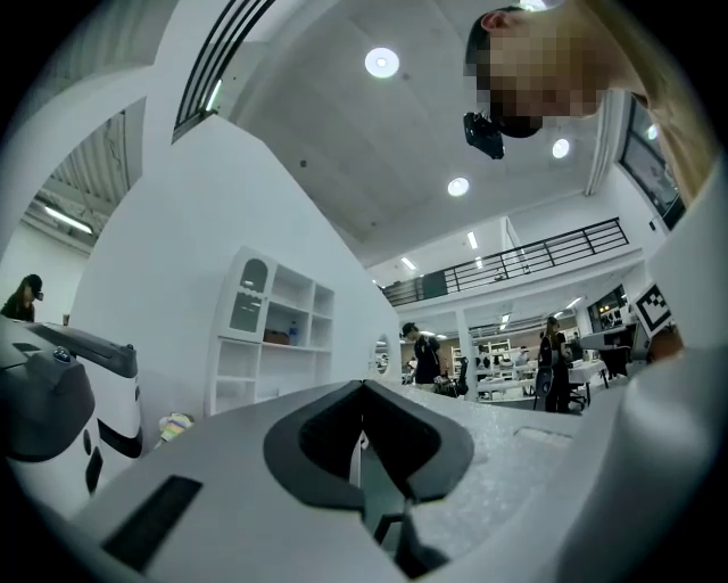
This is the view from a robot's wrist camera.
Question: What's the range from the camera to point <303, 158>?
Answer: It's about 3.905 m away.

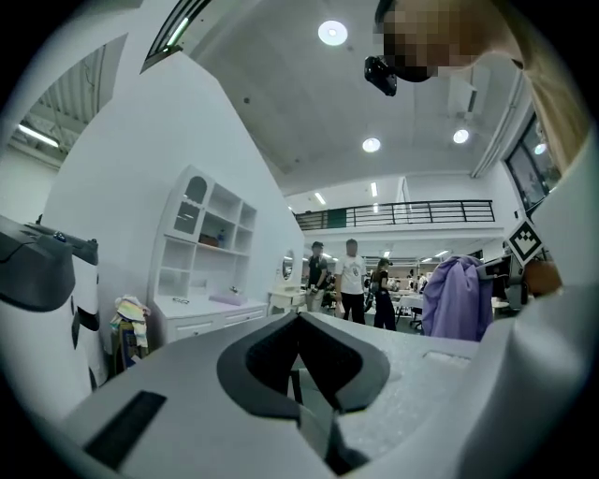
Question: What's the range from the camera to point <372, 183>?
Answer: It's about 6.215 m away.

